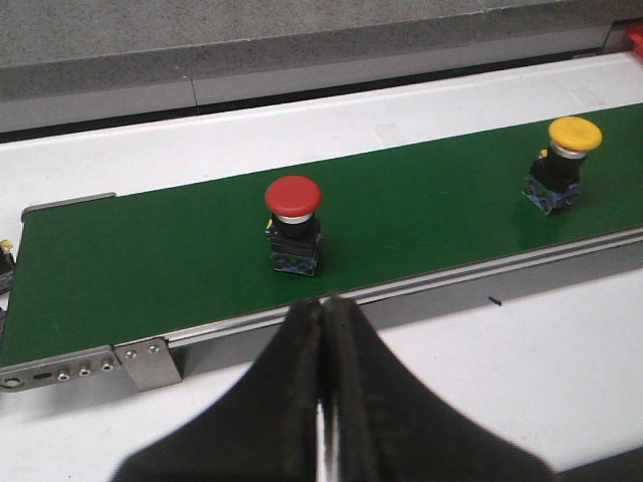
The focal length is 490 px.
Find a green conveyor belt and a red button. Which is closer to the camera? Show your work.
Green conveyor belt: pixel (115, 270), depth ≈ 38.3 cm
Red button: pixel (293, 196), depth ≈ 33.2 cm
Comparison: 33.2 < 38.3
Closer: red button
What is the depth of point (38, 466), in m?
0.351
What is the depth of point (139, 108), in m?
0.611
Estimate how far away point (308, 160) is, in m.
0.569
